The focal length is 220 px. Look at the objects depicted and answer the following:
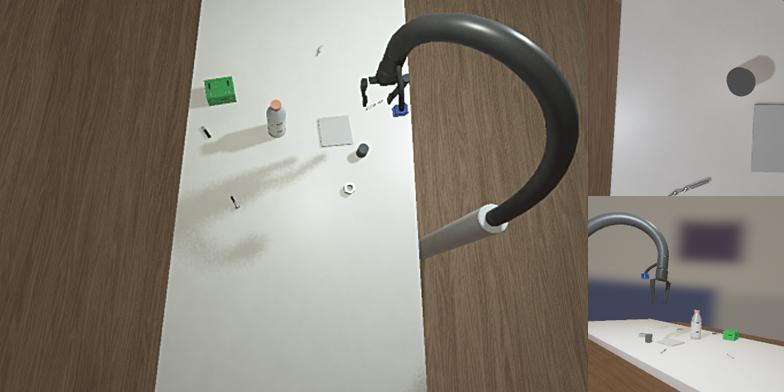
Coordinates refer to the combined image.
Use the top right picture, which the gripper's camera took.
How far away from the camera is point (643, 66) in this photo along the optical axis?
0.315 m

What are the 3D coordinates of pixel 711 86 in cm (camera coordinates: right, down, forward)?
(3.6, -1.6, 30.5)

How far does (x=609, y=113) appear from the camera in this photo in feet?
3.537

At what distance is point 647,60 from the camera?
1.025ft

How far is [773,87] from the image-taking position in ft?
0.960

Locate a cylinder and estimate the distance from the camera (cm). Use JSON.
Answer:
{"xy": [740, 81], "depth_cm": 26.0}

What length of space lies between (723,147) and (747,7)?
0.191m

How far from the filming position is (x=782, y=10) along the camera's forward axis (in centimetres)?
27.6

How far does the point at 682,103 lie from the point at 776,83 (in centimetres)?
13.1

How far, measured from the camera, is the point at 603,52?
1034 mm

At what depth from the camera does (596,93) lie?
3.514ft

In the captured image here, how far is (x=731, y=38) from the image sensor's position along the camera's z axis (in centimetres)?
29.1

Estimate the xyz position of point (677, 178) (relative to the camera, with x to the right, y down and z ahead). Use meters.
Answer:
(-0.013, 0.122, 0.336)
